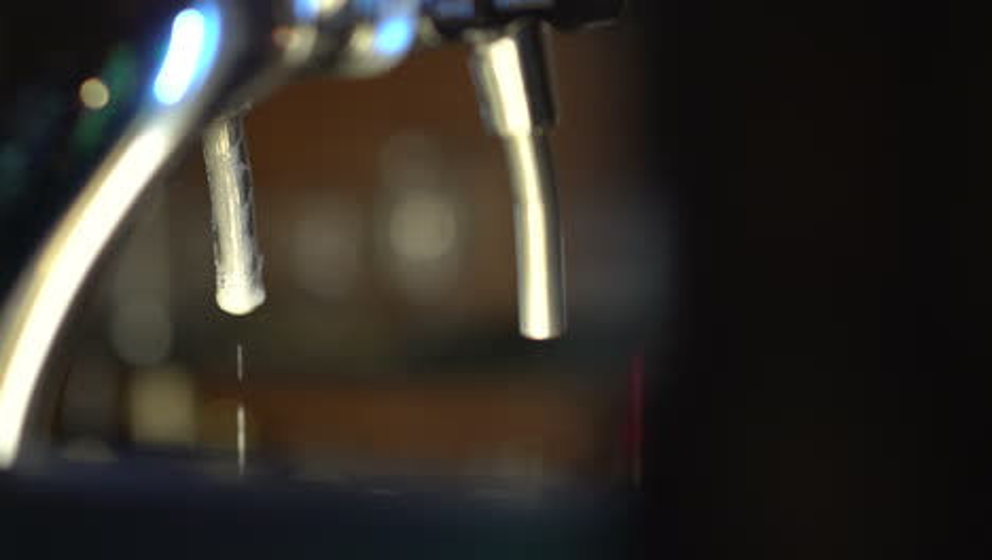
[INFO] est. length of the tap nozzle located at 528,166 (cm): 8.5
